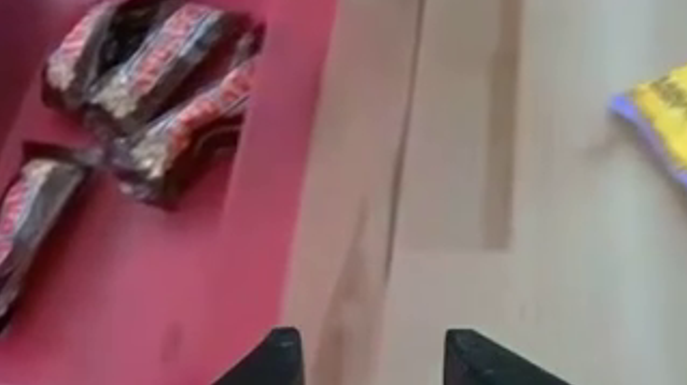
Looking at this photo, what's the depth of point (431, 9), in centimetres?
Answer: 32.9 centimetres
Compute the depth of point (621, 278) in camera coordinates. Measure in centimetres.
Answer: 23.9 centimetres
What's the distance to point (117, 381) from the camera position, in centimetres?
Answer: 26.7 centimetres
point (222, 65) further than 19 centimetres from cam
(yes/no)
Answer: yes
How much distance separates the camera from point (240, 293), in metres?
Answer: 0.226 metres
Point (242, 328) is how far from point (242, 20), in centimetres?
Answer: 18.3 centimetres
